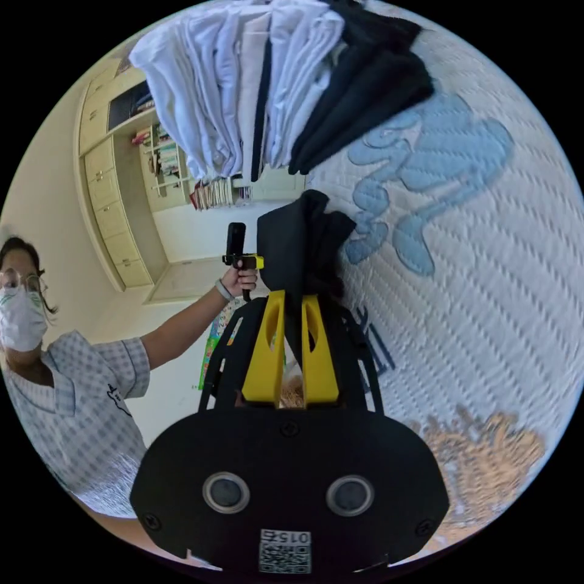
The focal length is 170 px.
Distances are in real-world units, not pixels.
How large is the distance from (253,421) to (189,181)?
232.2 centimetres

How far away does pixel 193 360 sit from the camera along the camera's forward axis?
3.814ft

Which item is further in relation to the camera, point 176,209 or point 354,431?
point 176,209

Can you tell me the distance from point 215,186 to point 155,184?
95.4 centimetres

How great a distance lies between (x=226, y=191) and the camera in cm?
138.2

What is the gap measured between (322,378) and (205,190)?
6.057 feet

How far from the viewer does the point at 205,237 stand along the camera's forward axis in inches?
78.95

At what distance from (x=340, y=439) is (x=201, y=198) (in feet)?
6.201

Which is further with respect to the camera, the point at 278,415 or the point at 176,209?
the point at 176,209

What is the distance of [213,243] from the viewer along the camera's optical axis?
208.1 centimetres

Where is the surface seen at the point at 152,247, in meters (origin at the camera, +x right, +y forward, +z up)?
(-1.876, 1.780, 0.645)

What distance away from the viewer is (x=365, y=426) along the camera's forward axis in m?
0.042

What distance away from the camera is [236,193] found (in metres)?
1.477

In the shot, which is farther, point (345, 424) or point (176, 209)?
point (176, 209)

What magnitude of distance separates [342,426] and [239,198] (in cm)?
189.5

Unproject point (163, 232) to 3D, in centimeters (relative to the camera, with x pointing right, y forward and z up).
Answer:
(-175.8, 185.3, 86.6)

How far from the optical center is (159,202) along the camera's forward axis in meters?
1.588

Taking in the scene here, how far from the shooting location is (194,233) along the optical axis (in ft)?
6.368

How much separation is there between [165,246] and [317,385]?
2763mm

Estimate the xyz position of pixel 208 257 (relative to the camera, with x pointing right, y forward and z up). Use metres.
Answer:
(-1.186, 2.218, 0.546)

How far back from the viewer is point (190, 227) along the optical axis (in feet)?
6.146
